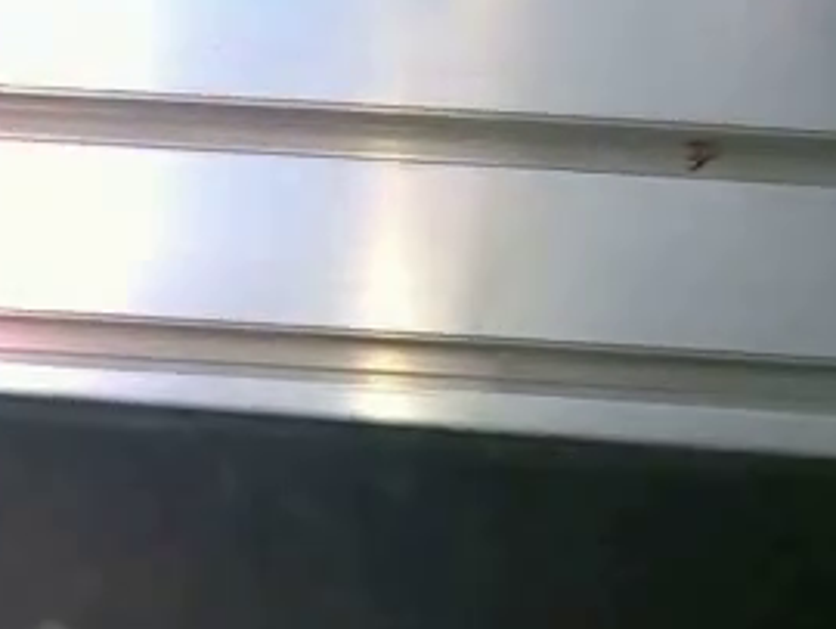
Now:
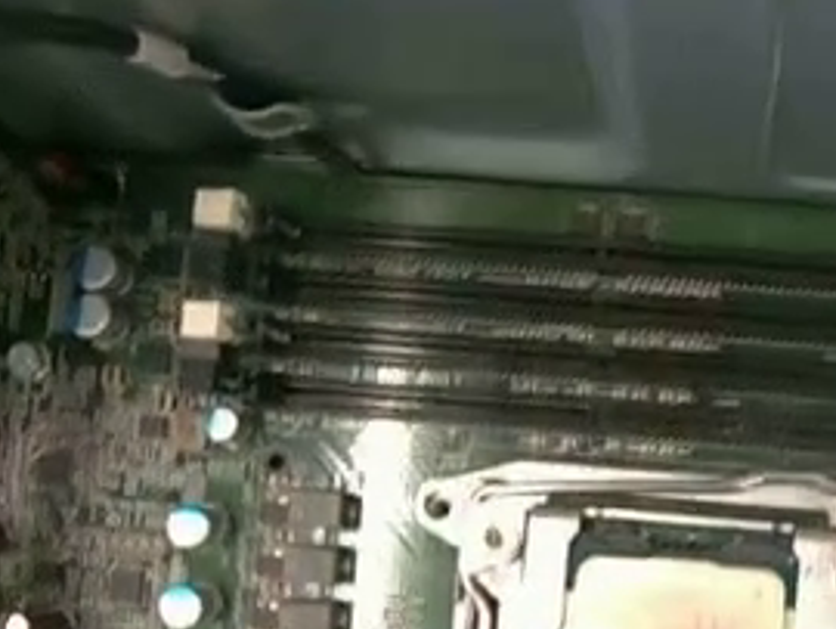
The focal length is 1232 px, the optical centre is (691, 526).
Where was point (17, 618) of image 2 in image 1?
out of view
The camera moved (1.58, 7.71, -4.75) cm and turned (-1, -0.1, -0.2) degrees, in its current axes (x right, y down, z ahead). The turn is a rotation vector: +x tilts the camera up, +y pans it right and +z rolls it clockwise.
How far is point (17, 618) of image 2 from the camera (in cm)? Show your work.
In image 1: out of view, so can't triangulate
Depth by eye ≈ 22.5 cm
